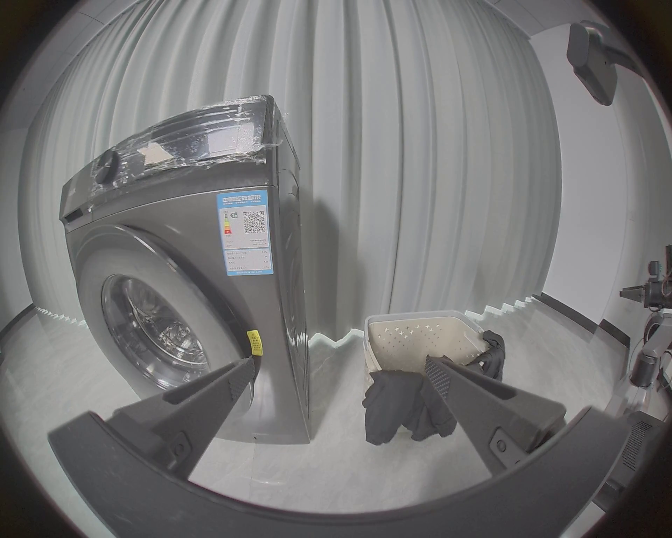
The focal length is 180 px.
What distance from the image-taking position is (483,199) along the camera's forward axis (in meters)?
0.803

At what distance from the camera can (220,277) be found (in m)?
0.234

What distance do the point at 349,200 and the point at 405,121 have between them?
50.2 cm

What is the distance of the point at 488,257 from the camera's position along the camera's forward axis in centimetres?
97.9

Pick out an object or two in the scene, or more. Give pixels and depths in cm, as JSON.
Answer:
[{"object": "basket", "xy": [420, 336], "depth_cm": 62.1}, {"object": "dark garment", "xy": [403, 407], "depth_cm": 32.7}]

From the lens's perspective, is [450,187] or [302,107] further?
[450,187]

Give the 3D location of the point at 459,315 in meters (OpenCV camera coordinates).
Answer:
(0.450, 0.172, 0.576)

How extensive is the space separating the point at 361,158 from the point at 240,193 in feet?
2.375

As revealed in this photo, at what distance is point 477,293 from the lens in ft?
3.498

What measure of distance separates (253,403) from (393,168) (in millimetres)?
931

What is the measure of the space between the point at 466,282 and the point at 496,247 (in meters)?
0.328

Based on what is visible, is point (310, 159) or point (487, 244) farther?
point (487, 244)

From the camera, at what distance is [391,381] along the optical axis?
0.345 metres

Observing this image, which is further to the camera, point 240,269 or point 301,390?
point 301,390

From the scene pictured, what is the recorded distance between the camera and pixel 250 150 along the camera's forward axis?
0.176 m

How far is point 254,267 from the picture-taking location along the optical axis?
0.772ft

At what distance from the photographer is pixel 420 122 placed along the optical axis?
65.7cm

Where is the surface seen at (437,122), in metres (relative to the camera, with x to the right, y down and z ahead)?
(0.527, -0.754, 0.704)
